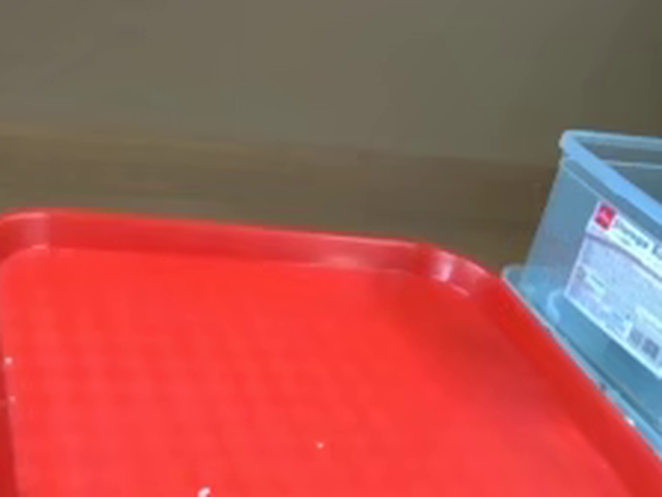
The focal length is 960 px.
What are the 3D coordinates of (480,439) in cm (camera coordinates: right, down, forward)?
(6.8, 8.7, 43.6)

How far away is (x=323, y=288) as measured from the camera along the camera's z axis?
51.9 cm

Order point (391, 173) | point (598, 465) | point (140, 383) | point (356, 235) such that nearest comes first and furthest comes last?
point (140, 383) < point (598, 465) < point (356, 235) < point (391, 173)

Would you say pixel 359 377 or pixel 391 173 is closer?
pixel 359 377

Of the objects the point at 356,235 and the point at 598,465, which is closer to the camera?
the point at 598,465

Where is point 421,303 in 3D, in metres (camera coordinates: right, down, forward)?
(0.050, 0.031, 0.532)

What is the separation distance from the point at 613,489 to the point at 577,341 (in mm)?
110

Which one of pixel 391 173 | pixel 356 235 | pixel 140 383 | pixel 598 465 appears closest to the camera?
pixel 140 383

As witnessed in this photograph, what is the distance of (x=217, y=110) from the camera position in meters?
0.658

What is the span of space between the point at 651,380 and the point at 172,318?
0.240 m

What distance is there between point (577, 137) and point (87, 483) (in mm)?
334

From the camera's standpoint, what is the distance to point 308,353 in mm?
457

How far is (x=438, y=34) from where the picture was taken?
27.62 inches

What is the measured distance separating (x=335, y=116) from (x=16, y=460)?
41.6 centimetres

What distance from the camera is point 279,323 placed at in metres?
0.471

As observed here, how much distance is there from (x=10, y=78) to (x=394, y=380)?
1.010ft

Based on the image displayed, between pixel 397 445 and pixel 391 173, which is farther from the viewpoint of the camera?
pixel 391 173

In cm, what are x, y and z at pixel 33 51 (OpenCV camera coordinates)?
(-18.0, -11.8, 58.2)

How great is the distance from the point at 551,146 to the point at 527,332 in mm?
327

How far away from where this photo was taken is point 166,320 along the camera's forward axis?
44.6 cm

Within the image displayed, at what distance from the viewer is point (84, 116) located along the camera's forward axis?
0.618 metres

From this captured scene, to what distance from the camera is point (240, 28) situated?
2.077ft

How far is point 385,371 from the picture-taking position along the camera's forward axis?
463mm
